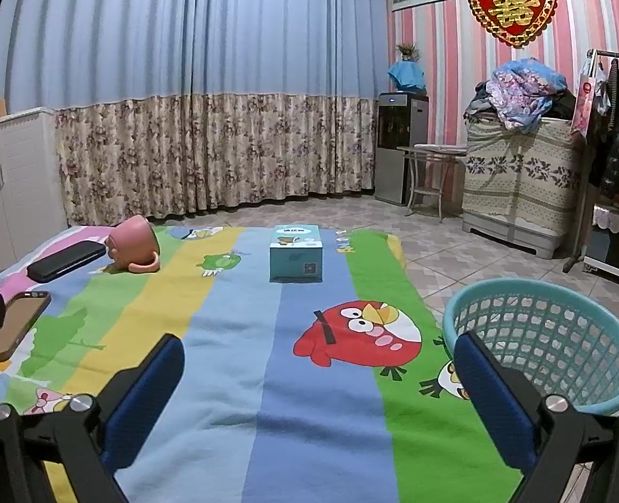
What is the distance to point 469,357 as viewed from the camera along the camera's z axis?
9.3 cm

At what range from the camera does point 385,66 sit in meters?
2.929

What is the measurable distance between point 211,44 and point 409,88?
1757 mm

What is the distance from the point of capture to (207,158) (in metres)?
2.427

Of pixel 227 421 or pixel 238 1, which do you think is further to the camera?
pixel 238 1

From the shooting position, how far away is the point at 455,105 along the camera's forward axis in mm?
2480

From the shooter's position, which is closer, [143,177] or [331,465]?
[331,465]

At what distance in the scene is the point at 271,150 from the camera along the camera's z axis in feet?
8.876

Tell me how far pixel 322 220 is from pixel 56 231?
1831mm

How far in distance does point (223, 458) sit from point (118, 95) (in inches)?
97.92

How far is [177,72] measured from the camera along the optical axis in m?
2.058

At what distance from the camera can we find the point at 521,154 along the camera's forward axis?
1674 millimetres

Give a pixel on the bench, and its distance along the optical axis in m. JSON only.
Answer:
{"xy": [316, 421], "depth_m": 0.218}

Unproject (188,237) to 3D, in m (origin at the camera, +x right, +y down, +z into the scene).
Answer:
(-0.232, -0.026, 0.603)

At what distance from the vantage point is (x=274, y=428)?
21.0 cm

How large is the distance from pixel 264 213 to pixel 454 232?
1.474m

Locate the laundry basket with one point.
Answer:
(600, 394)

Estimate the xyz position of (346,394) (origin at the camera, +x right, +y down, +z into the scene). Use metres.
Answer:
(0.029, 0.115, 0.247)

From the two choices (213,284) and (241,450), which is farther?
(213,284)
